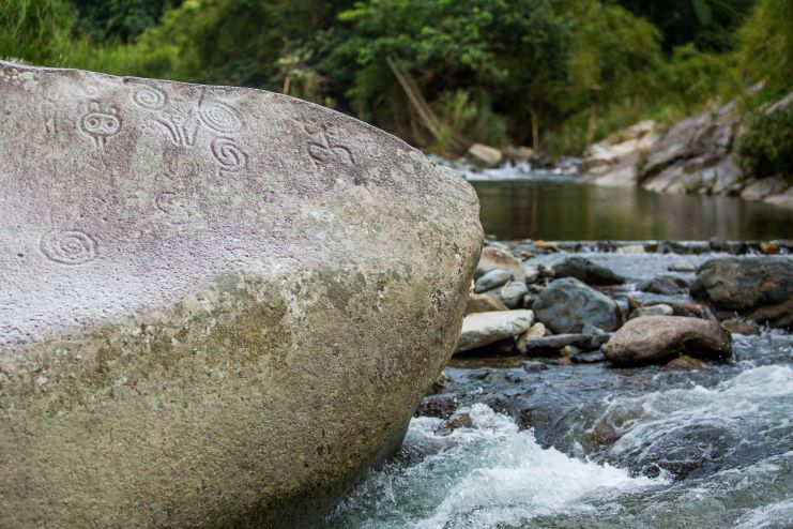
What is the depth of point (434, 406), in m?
4.766
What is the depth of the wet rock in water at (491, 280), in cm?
747.7
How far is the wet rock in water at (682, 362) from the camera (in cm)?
535.5
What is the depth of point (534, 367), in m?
5.500
